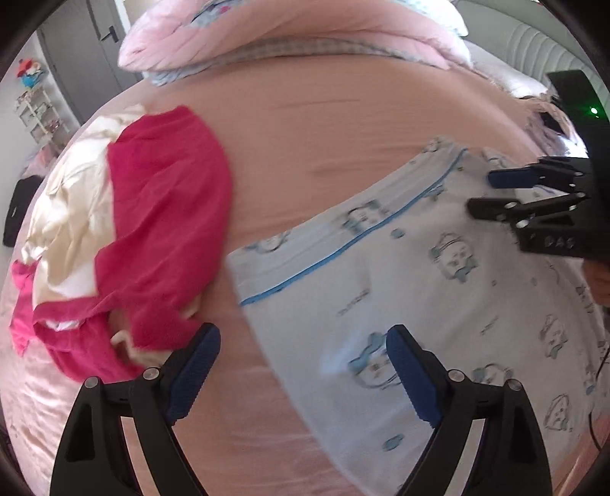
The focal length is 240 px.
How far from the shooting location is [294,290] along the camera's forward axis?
0.422 feet

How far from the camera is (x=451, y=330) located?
0.356 ft

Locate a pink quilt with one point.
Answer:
[289,30]

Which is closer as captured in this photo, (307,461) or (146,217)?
(307,461)

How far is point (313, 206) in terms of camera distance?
15.4cm

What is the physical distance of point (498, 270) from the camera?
4.70 inches

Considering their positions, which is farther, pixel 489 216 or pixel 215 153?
pixel 215 153

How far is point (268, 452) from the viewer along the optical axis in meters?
0.09

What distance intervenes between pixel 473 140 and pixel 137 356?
345mm

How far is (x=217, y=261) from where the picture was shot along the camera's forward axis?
5.56 inches

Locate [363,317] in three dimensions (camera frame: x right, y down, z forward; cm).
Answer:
(3.2, 3.0, 11.8)

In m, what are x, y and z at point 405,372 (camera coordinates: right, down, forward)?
(0.041, 0.045, 0.080)

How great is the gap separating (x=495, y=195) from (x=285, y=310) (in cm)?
19.8

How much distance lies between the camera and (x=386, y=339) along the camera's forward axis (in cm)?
10.2

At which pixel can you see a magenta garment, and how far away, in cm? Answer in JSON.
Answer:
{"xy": [164, 228], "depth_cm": 13.7}

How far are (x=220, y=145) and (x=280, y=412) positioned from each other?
20.8 cm

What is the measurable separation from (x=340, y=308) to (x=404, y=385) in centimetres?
5.4

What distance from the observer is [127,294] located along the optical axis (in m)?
0.11

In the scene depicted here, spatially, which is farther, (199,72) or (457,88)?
(199,72)
